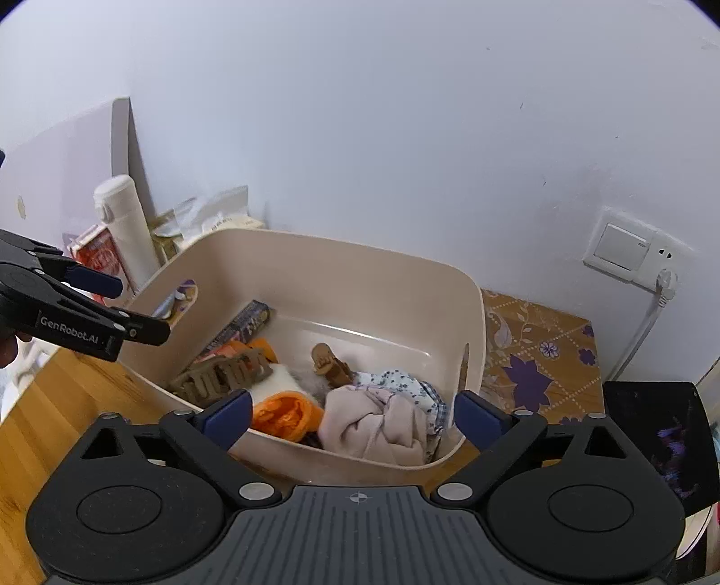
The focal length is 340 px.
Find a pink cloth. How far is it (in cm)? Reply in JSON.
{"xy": [371, 423], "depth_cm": 21.7}
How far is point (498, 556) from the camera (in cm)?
4.0
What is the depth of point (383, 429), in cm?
21.4
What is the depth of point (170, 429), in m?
0.08
